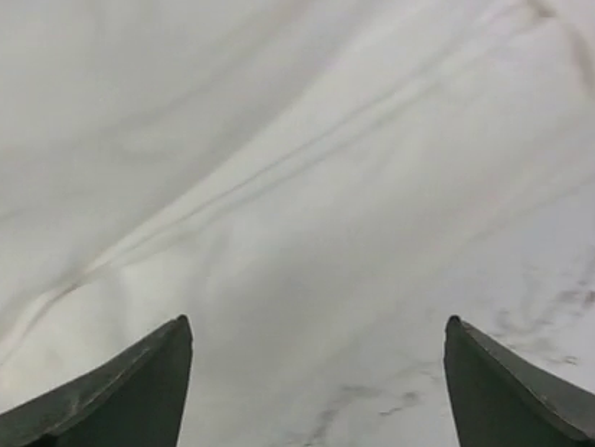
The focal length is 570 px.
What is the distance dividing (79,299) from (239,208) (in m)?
0.079

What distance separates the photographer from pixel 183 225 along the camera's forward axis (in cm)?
25.0

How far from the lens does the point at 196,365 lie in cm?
25.4

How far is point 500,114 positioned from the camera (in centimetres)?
30.5

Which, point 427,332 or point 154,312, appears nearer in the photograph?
point 154,312

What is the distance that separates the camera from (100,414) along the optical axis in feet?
0.290

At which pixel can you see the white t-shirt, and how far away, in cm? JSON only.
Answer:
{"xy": [226, 95], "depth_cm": 25.5}

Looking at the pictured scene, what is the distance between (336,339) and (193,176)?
0.105m

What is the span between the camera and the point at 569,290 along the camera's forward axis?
0.330m

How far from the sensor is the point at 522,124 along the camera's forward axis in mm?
309

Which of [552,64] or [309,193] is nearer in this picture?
[309,193]

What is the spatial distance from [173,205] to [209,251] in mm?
26

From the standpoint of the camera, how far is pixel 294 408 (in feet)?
0.896

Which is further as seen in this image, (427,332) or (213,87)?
(427,332)

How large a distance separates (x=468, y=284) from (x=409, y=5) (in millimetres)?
151

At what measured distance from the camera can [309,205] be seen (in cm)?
27.0

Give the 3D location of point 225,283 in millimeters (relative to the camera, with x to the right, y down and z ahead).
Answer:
(-32, 27, 256)

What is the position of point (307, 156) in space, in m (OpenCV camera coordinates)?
(0.005, -0.031, 0.269)
